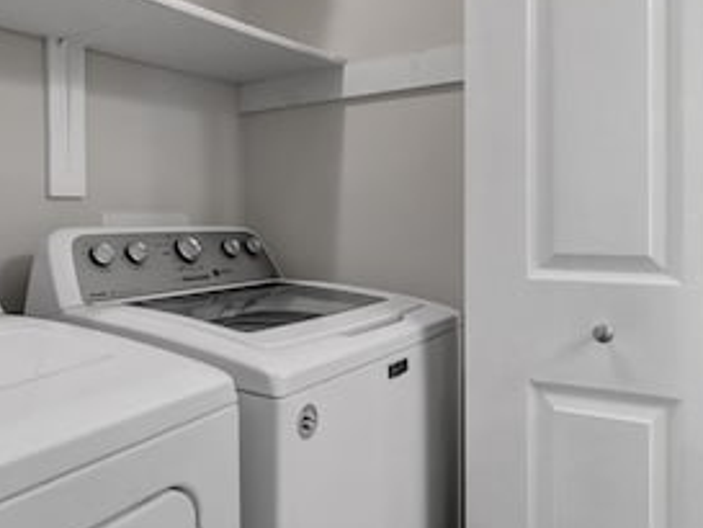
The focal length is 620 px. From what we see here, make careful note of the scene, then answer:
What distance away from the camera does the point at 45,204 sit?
4.85ft

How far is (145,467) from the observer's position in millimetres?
748

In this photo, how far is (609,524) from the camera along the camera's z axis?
1.23 meters

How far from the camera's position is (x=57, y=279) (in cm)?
127

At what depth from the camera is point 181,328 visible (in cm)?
109

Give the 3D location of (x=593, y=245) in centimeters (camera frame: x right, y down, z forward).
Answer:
(43, -4, 120)

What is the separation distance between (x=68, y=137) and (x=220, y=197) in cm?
58

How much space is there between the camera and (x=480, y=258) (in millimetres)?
1279

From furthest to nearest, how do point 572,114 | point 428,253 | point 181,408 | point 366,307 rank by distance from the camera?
1. point 428,253
2. point 366,307
3. point 572,114
4. point 181,408

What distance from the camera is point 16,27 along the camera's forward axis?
4.47 ft

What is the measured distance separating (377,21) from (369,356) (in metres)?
1.08

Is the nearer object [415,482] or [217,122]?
[415,482]

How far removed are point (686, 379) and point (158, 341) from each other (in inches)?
36.0

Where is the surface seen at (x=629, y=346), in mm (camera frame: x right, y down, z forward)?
(486, 142, 1185)

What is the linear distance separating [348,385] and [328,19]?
1.23 metres

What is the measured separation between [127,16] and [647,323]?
4.08 feet

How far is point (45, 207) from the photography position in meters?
1.48

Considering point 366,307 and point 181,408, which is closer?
point 181,408

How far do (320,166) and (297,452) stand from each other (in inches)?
43.2

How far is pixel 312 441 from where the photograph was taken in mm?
1009

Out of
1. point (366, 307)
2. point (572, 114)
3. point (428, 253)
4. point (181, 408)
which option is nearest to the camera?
point (181, 408)

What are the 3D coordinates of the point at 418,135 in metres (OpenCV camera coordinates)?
(0.17, -0.36, 1.74)

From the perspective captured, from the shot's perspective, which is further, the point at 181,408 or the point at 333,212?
the point at 333,212
